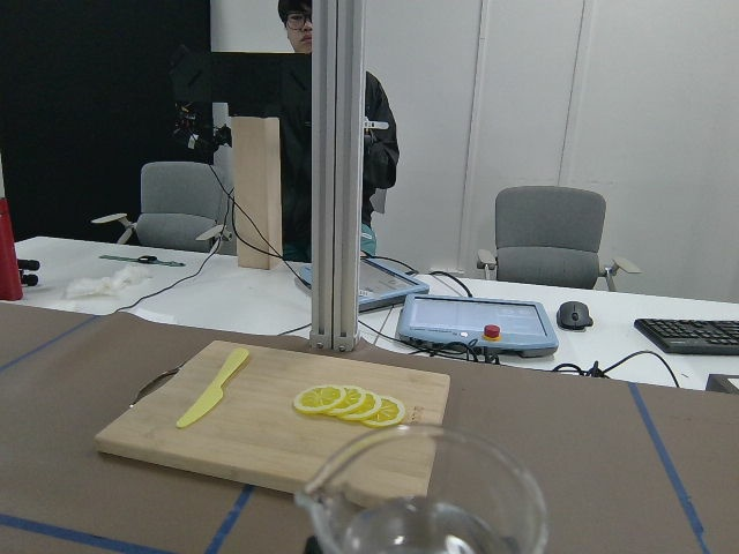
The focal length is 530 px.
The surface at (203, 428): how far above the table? around 1.8 centimeters
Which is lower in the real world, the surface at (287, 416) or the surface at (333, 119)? the surface at (287, 416)
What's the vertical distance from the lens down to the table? around 35.3 centimeters
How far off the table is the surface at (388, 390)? around 1.7 centimeters
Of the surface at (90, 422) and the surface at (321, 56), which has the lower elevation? the surface at (90, 422)
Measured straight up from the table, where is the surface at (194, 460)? around 1.7 centimeters
